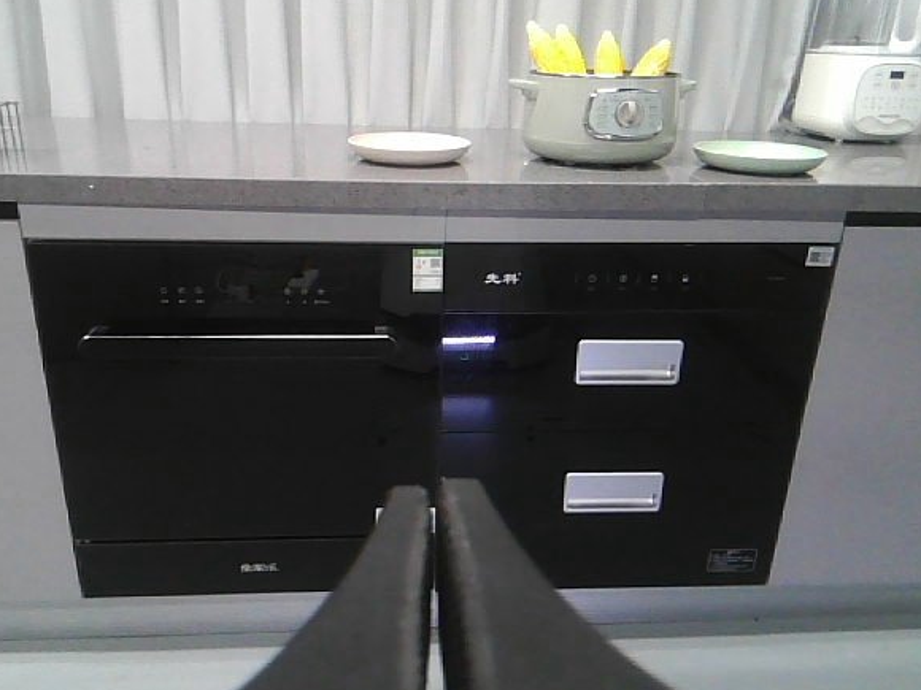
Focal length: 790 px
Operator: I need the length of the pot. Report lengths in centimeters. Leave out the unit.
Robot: 22.9
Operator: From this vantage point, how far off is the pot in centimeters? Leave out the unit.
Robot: 116.8
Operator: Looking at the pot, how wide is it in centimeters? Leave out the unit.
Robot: 14.3
